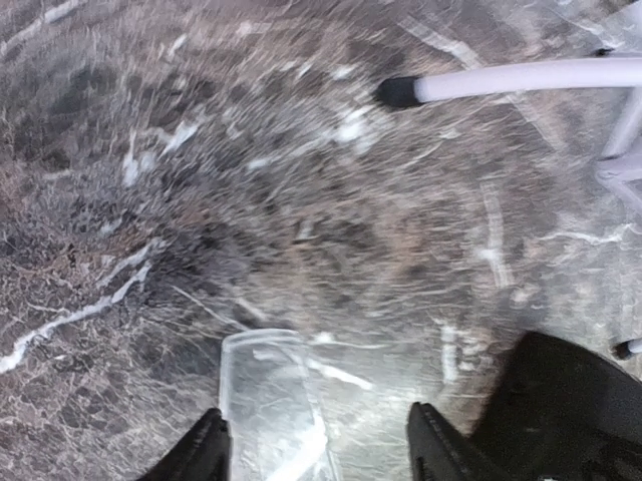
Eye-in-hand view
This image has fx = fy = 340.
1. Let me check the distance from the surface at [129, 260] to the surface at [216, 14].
14.1 cm
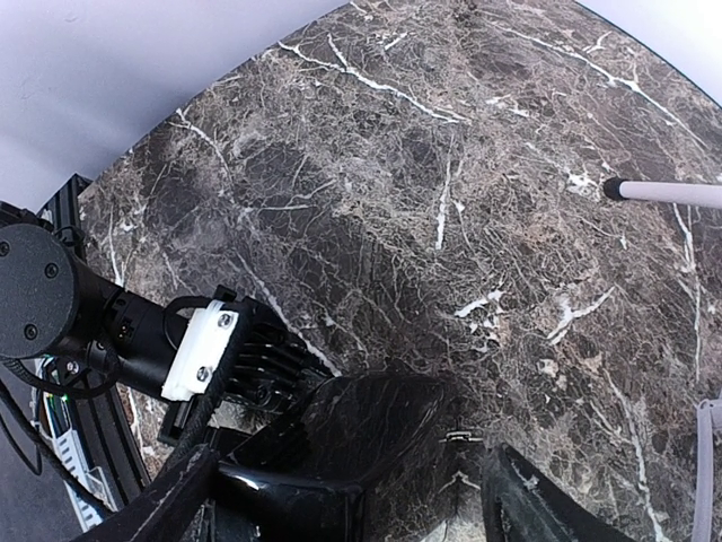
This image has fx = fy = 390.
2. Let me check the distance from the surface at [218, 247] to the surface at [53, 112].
33.7 cm
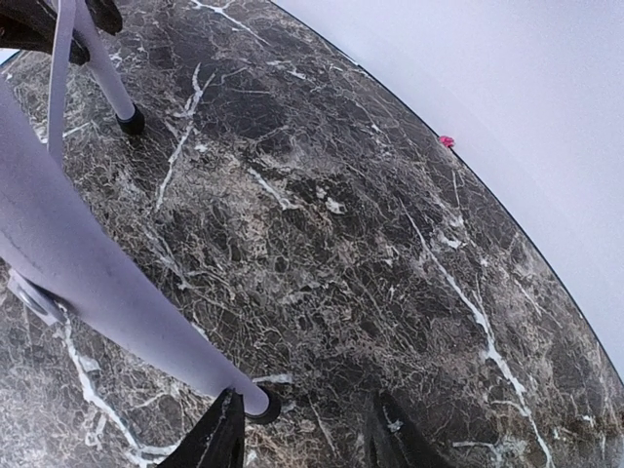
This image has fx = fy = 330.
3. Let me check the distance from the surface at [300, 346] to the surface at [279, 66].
26.8 cm
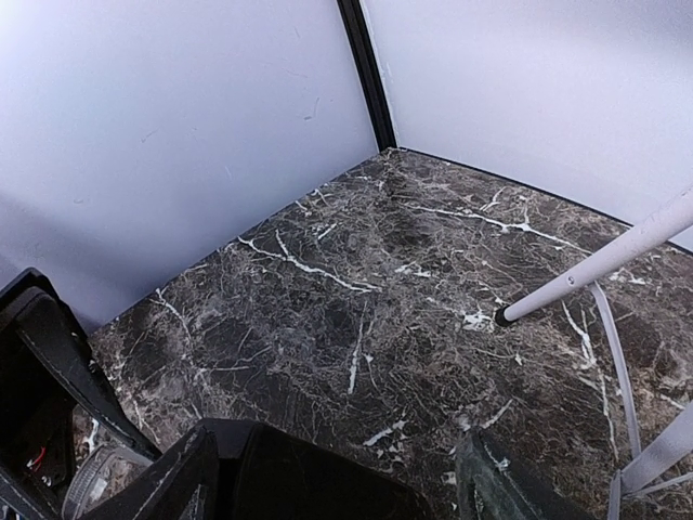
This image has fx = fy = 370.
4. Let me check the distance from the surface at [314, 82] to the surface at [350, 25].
13.3 cm
